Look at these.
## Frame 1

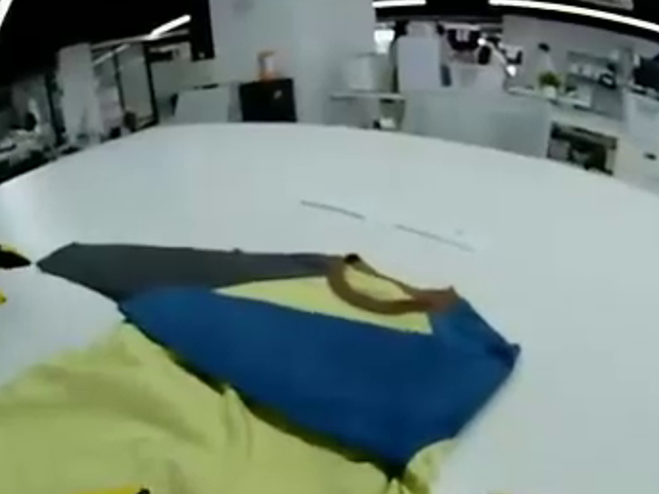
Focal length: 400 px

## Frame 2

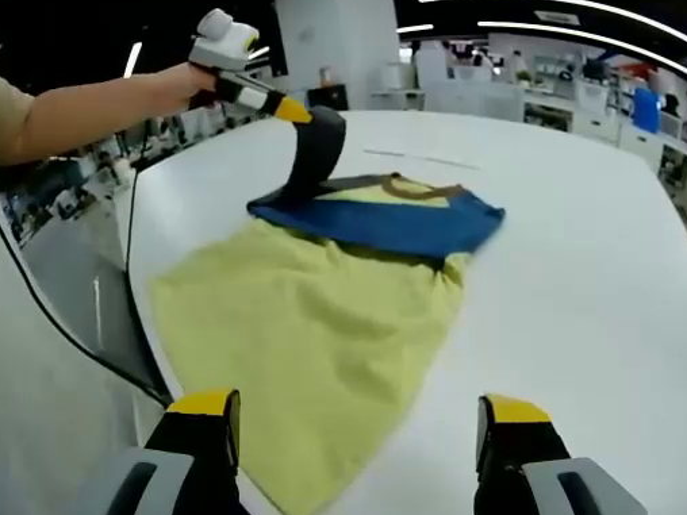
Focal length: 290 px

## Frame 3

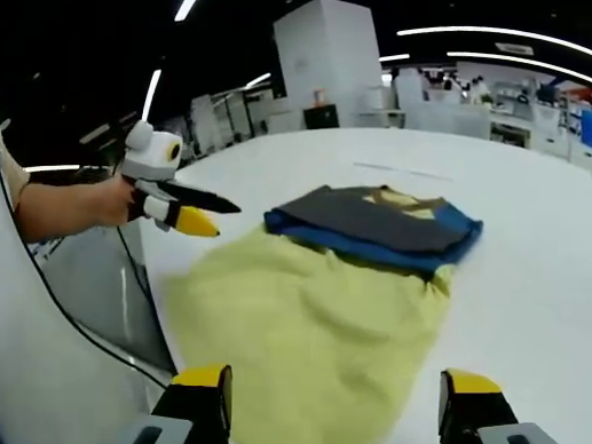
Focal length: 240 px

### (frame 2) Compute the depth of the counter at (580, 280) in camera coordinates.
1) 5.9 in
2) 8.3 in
2) 8.3 in

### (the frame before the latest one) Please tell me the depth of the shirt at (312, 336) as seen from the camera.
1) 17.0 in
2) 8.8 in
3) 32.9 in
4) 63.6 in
2) 8.8 in

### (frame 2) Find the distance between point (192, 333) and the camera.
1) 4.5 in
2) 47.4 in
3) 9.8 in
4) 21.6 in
3) 9.8 in

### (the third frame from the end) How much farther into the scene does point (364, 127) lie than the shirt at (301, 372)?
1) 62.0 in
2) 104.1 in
2) 104.1 in

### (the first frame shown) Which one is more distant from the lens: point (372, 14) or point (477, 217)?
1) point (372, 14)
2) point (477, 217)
1) point (372, 14)

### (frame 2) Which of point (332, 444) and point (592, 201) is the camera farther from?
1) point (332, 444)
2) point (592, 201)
2) point (592, 201)

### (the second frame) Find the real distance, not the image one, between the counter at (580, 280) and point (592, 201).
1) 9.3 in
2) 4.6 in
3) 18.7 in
1) 9.3 in

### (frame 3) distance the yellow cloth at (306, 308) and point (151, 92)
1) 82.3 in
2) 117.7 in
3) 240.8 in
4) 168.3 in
3) 240.8 in

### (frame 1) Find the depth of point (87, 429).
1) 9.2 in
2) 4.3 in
1) 9.2 in

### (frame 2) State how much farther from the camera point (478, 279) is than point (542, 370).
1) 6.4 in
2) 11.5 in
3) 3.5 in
3) 3.5 in

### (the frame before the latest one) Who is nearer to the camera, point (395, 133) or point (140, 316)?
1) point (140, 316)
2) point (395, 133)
1) point (140, 316)

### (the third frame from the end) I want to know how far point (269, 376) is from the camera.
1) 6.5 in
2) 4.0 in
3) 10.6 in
3) 10.6 in

